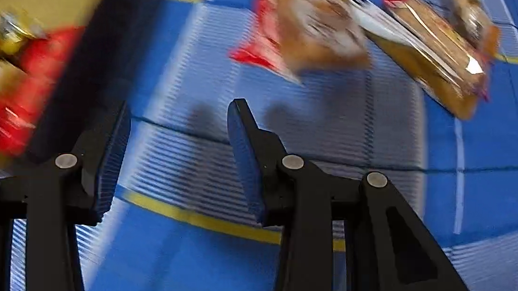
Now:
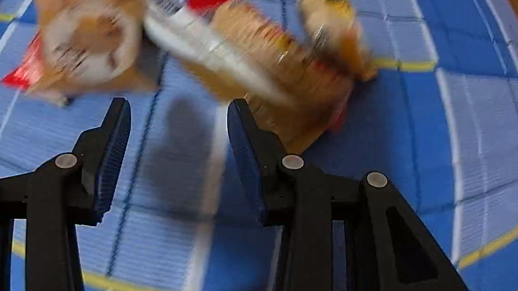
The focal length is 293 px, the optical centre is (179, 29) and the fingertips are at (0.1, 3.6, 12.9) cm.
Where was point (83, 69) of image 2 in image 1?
[340, 44]
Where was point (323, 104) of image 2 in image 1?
[476, 82]
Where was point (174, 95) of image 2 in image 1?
[381, 72]
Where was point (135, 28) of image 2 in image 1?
[352, 14]
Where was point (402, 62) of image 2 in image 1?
[506, 56]
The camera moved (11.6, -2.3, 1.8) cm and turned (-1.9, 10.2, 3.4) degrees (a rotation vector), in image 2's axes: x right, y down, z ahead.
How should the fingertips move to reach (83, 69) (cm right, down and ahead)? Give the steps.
Same point in image 1: (340, 44)
Lens distortion: too large to triangulate
Estimated depth ≈ 15.2 cm
Right of the camera ≈ -5.2 cm
Down from the camera ≈ 2.2 cm
From the fingertips = (right, down, depth) − fingertips = (-5.2, 2.2, 15.2) − (0.1, 3.6, 12.9) = (-5.3, -1.4, 2.3) cm
Would closing now pinch that exact spot? no
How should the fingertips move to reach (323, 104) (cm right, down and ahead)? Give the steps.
Same point in image 1: (476, 82)
Lens distortion: too large to triangulate
Estimated depth ≈ 14.6 cm
Right of the camera ≈ 8.1 cm
Down from the camera ≈ 4.2 cm
From the fingertips = (right, down, depth) − fingertips = (8.1, 4.2, 14.6) − (0.1, 3.6, 12.9) = (8.0, 0.6, 1.7) cm
Would closing now pinch that exact spot? no
